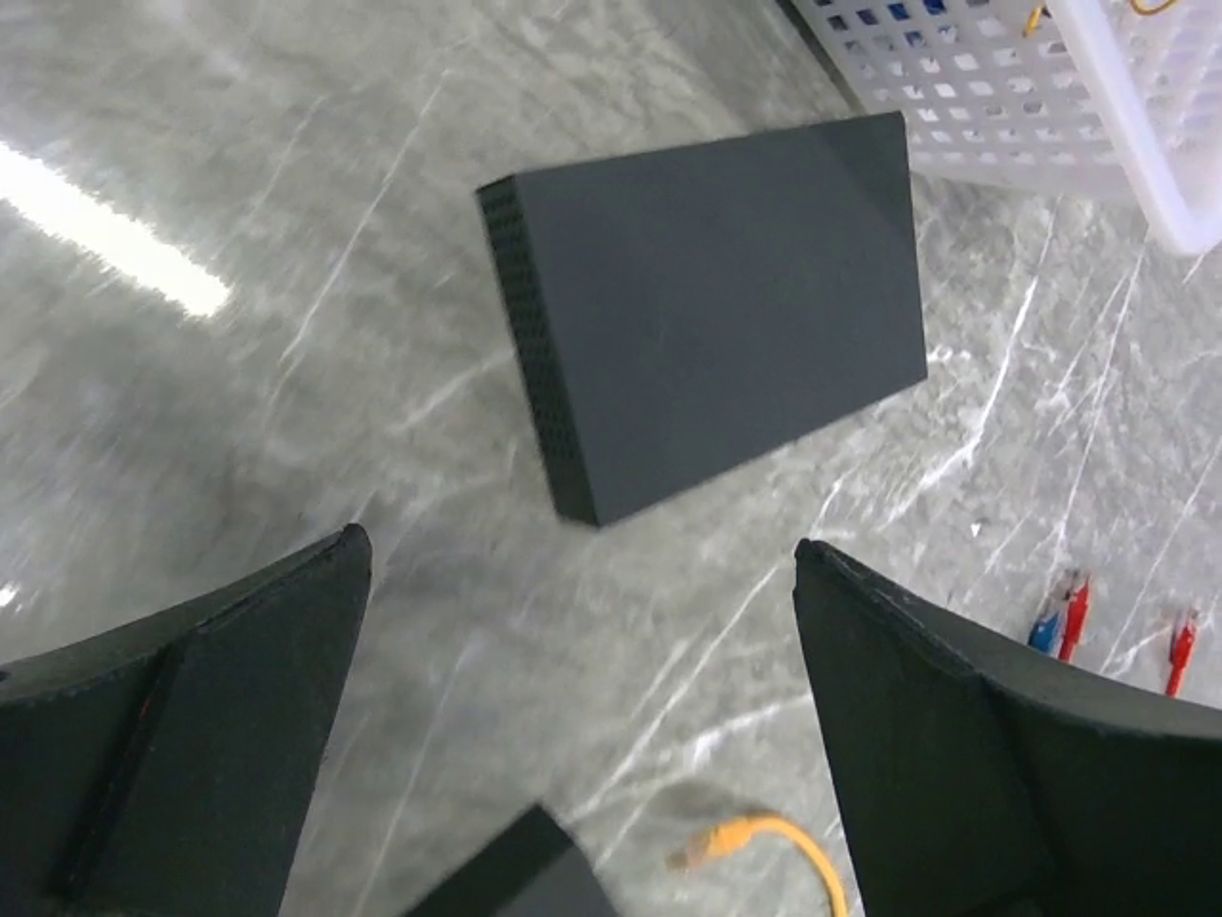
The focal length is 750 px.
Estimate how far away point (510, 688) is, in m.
0.234
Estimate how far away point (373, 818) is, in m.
0.215
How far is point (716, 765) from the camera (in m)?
0.290
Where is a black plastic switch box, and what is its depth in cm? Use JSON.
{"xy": [711, 297], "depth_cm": 22.5}
